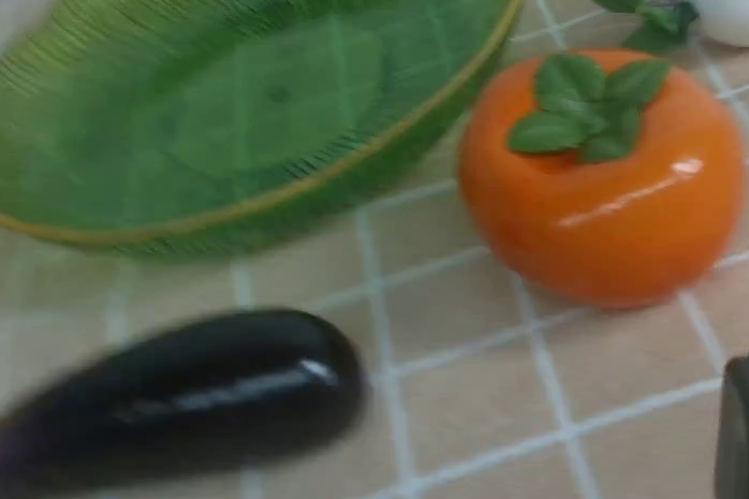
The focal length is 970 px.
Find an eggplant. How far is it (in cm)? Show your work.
Location: (236, 392)
Edges: (116, 352), (145, 481)
Size in the image = sqrt((145 - 116)**2 + (481 - 352)**2) = 132 px
Real size ~ 3.9 cm
Distance = focal length * real size / size in the image = 970 * 3.9 / 132 = 28.7 cm
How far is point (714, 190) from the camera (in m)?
0.266
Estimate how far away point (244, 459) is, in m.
0.286
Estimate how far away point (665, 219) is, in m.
0.262
